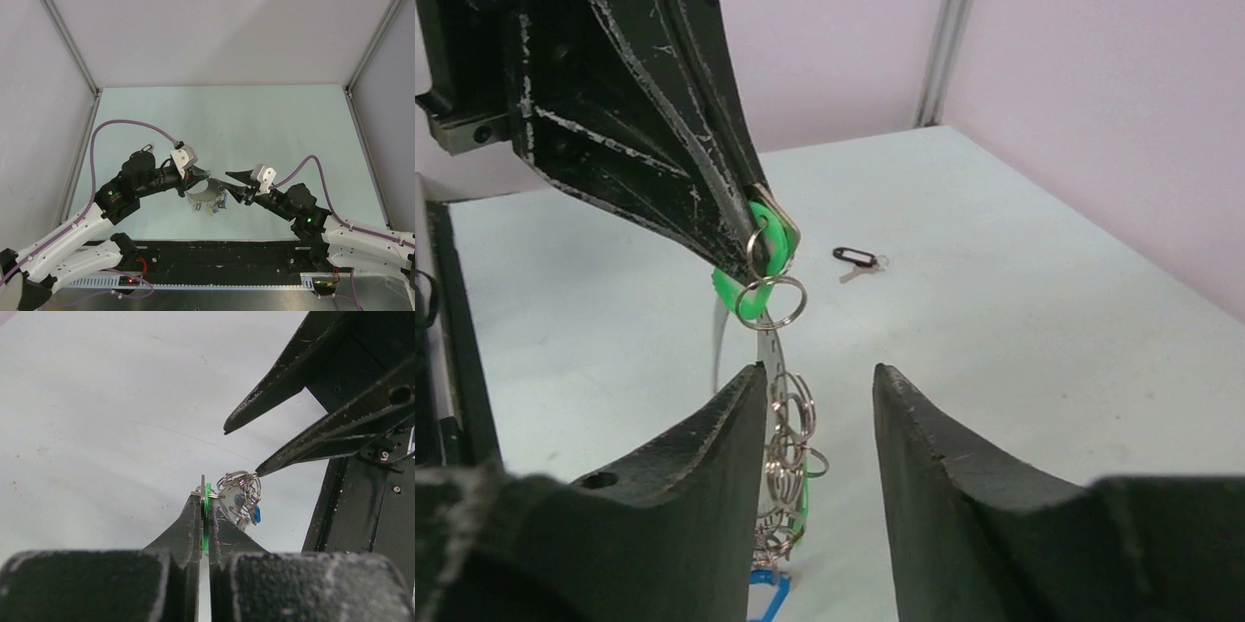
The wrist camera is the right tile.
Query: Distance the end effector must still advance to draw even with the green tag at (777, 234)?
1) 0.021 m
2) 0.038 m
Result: 2) 0.038 m
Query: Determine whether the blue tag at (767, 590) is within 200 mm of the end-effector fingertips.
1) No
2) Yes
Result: 1) No
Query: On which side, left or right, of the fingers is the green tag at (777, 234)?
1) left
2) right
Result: 1) left
